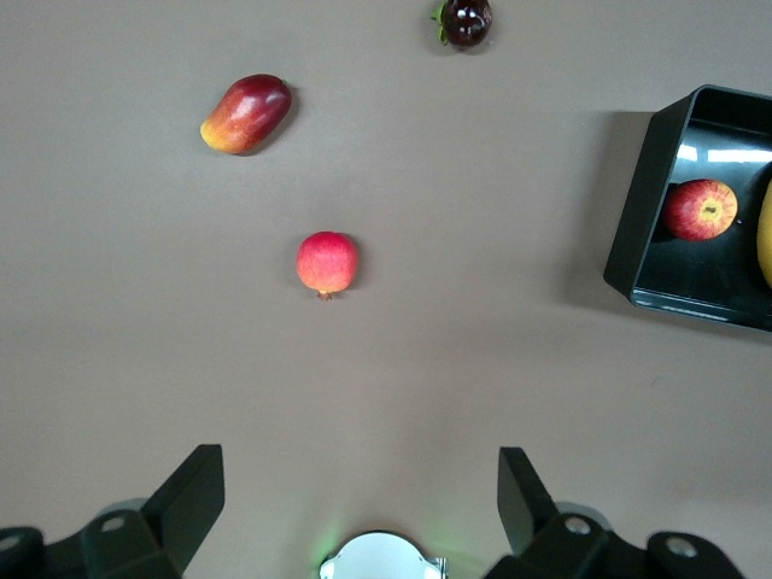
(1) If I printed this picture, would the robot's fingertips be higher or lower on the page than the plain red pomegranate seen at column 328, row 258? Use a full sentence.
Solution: In the picture, the robot's fingertips appear lower than the plain red pomegranate seen at column 328, row 258.
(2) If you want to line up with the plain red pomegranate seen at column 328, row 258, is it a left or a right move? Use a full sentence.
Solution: Horizontally, the plain red pomegranate seen at column 328, row 258 is offset from the gripper to the left.
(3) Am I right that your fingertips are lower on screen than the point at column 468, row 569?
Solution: No.
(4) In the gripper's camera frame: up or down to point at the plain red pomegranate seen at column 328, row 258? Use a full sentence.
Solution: Judging by the wrist camera, the tool tip reaches alignment with the plain red pomegranate seen at column 328, row 258 by moving up.
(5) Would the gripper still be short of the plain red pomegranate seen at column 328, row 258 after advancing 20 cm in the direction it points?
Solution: yes
